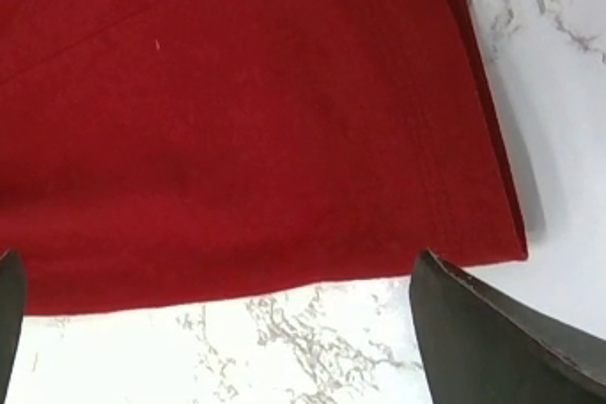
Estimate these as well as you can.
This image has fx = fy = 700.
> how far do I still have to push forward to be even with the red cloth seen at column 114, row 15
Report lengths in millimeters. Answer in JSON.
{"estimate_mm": 134}
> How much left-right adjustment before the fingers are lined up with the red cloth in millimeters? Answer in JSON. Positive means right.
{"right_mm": -38}
